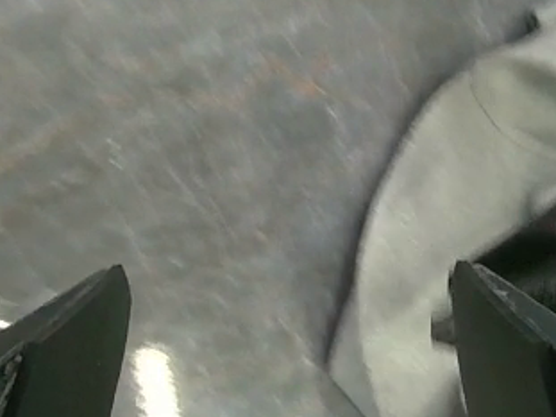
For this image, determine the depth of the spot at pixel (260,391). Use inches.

Around 13.5in.

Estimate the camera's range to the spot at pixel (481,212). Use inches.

Around 17.0in.

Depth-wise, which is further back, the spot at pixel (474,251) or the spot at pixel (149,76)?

The spot at pixel (474,251).

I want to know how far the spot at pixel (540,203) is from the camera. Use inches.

Around 18.0in.

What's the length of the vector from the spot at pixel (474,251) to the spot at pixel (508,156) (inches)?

Around 2.9in.

